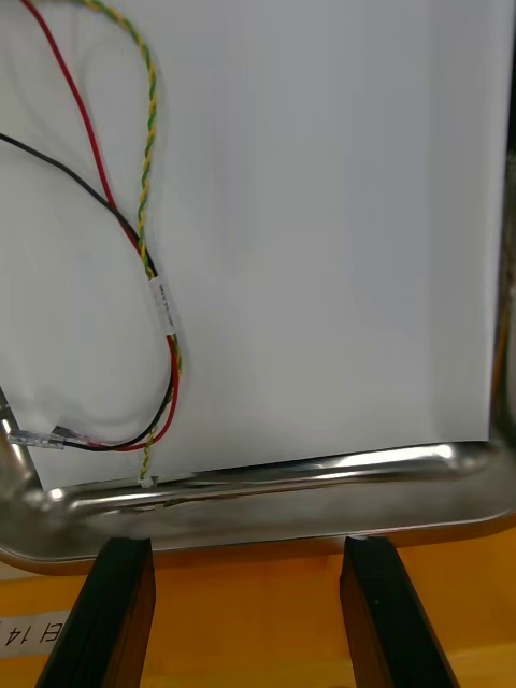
Question: Depth to the point at (345, 524), please. In inches, please. A rough figure will do. Number only.
Answer: 7

Question: Please report the distance between the lens and the point at (380, 307). In inches, please. A rough figure will do. Number only.
Answer: 7

Question: which one is more distant the point at (189, 578) or the point at (284, 613)
Answer: point at (189, 578)

